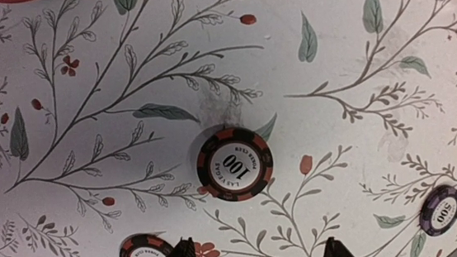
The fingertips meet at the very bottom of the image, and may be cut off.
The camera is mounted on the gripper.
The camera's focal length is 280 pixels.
Query: What's the horizontal offset of the purple-rimmed chip from the tool tip in this view?
Result: Maybe 13cm right.
Query: How much further along its pointing direction must the tool tip go to reach the level of the purple-rimmed chip?
Result: About 6cm along the axis.
